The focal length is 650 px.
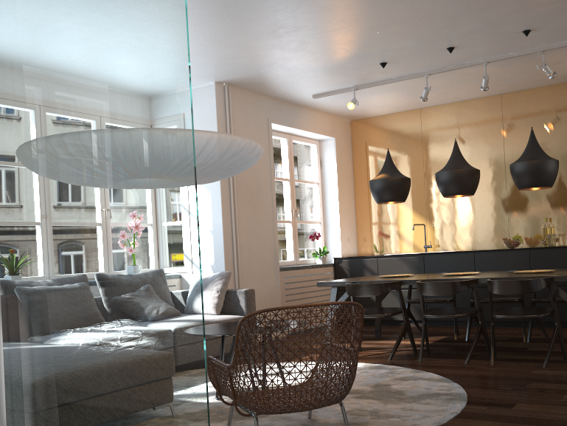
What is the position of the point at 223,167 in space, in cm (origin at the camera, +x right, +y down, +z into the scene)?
(-35, -27, 391)

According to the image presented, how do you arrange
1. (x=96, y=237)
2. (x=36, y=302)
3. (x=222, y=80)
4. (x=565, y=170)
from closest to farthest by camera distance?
(x=96, y=237) → (x=36, y=302) → (x=222, y=80) → (x=565, y=170)

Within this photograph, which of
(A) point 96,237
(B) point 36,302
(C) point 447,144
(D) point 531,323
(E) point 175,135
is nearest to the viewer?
(E) point 175,135

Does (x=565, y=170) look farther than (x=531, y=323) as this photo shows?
Yes

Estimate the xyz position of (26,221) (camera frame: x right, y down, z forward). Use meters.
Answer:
(-1.11, 0.04, 2.90)

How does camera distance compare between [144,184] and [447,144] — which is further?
[447,144]

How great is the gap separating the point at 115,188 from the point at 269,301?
4.93 meters

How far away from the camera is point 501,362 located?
506 cm

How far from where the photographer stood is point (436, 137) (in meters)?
8.46

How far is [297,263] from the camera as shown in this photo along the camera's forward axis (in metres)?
8.28

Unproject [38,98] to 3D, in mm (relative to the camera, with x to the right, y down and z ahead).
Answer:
(-1032, -479, 2854)

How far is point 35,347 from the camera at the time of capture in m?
2.85

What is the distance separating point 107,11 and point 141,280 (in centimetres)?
105

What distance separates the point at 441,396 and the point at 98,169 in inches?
101

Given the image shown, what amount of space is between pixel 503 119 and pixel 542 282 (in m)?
3.63

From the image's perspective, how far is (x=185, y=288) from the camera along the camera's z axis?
7.70 ft

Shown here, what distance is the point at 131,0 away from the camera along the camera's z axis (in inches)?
99.6

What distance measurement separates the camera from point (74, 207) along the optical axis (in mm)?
2712

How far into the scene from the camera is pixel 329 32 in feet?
18.2

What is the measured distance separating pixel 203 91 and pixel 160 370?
4.95m

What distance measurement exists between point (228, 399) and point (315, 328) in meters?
1.55

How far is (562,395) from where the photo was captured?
3.85 m

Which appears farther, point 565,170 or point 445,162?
point 445,162
